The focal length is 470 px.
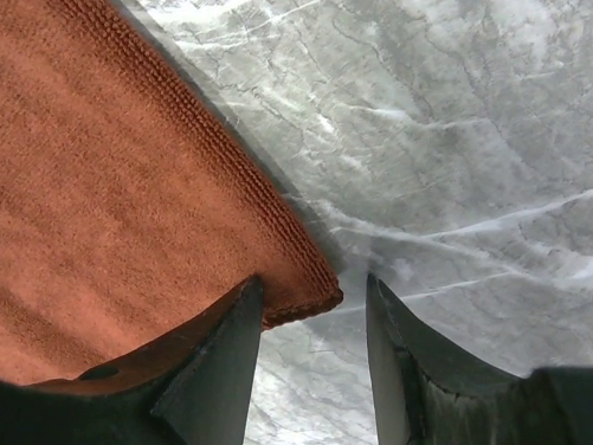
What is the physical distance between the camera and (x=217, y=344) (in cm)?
9.4

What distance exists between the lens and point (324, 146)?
124 mm

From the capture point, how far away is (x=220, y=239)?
0.142 m

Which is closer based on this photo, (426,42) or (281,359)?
(426,42)

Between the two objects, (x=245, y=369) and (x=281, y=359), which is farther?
(x=281, y=359)

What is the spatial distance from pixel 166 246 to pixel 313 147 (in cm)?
5.7

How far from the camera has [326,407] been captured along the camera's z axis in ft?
0.617

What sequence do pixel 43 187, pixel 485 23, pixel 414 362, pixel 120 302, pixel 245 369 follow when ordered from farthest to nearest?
pixel 120 302
pixel 43 187
pixel 245 369
pixel 485 23
pixel 414 362

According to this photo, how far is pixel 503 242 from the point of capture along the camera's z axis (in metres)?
0.130

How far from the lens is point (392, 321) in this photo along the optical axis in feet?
0.334

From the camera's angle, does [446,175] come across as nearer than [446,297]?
Yes

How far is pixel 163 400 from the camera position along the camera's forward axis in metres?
0.065

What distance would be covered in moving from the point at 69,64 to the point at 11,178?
4.4cm

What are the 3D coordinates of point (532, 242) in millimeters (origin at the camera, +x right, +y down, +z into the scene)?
(68, 6, 129)

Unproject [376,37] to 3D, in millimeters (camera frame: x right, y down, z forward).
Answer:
(19, -43, 106)

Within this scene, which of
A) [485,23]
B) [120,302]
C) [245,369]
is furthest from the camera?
[120,302]

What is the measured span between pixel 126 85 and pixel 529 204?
4.33 inches

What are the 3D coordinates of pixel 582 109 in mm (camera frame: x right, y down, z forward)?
(68, -27, 106)

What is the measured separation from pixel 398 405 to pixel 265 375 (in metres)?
0.114

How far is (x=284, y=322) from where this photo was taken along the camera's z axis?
0.156 metres

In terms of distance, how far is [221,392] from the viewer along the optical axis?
0.316 feet

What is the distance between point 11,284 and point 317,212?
113 mm

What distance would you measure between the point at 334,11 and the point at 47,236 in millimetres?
112
